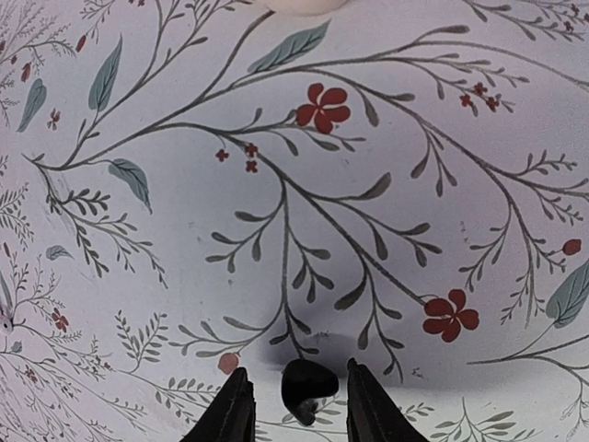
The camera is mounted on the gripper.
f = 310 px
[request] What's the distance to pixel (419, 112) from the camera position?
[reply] 3.3 in.
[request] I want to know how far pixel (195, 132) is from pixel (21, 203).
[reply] 4.7 in.
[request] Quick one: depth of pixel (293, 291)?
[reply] 3.8 in.
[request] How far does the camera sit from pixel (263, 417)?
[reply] 4.2 in.
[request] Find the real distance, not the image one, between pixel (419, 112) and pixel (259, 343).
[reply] 3.6 in.
